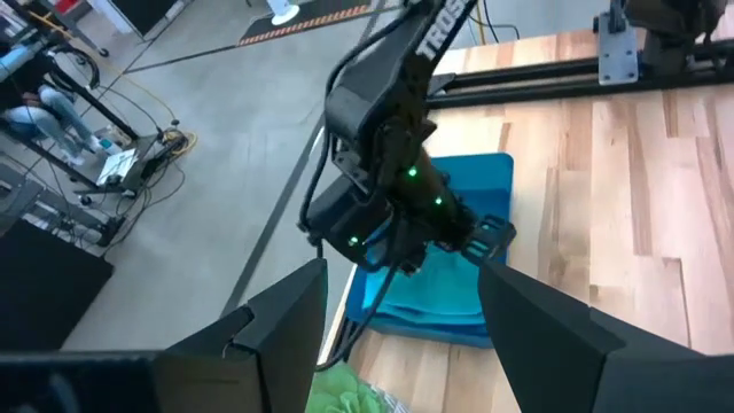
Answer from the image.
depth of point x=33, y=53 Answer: 2.244 m
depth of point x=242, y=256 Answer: 1.959 m
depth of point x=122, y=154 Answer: 2.827 m
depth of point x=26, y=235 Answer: 1.957 m
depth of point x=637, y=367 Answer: 0.051 m
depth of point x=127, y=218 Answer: 2.606 m
